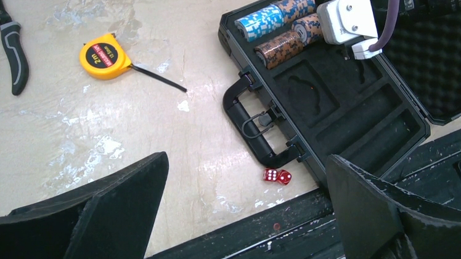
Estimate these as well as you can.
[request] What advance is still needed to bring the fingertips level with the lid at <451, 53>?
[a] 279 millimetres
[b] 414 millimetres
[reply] [a] 279 millimetres
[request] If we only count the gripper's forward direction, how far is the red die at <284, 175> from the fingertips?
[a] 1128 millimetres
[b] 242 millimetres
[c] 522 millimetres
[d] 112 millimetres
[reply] [d] 112 millimetres
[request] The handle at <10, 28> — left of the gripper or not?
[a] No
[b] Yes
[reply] [b] Yes
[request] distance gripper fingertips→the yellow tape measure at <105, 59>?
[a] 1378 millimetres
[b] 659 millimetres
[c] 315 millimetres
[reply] [c] 315 millimetres
